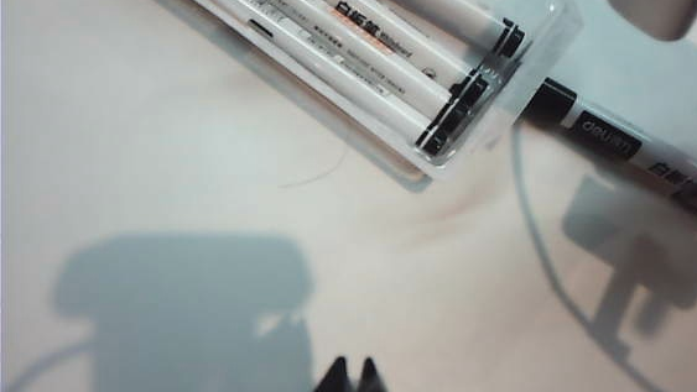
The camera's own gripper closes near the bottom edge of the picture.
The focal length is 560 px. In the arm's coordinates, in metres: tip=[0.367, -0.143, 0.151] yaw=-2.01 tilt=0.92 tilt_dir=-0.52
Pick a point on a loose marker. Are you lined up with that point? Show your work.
Loose marker: at (582, 120)
Where the gripper would land if it went straight down: (342, 390)
Offset right in the picture ≈ 0.094 m
Offset up in the picture ≈ 0.107 m
Picture right, in the arm's axes = (cos(yaw), sin(yaw)) = (cos(-2.01), sin(-2.01)) = (-0.425, -0.905)
Picture up, in the arm's axes = (-sin(yaw), cos(yaw)) = (0.905, -0.425)
Move = offset right · picture right + offset up · picture up = 0.094 · (-0.425, -0.905) + 0.107 · (0.905, -0.425) = (0.057, -0.131) m
New position = tip + move = (0.367, -0.143) + (0.057, -0.131) = (0.424, -0.274) m
Distance to move = √(0.057² + (-0.131)²) = 0.143 m
Lined up (within 0.02 m)? 0.143 ≥ 0.02, so no
